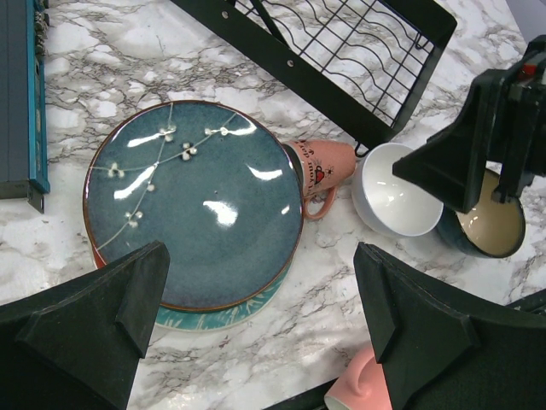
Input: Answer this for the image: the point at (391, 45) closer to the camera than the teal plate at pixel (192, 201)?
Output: nope
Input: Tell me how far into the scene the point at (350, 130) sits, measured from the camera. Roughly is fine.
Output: About 17 inches from the camera.
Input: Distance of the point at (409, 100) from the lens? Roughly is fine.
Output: The camera is 18 inches from the point at (409, 100).
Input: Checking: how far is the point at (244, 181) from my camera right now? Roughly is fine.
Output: 14 inches.
